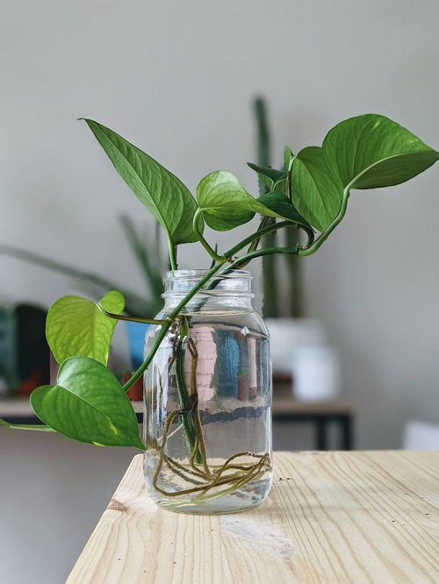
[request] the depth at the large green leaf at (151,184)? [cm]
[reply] roughly 70.4 cm
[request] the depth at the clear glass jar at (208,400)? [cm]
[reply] roughly 70.6 cm
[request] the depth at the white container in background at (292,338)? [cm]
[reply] roughly 152.1 cm
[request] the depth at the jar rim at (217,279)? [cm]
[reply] roughly 71.2 cm
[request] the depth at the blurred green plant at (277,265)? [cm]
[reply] roughly 154.5 cm
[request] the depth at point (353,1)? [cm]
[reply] roughly 157.1 cm
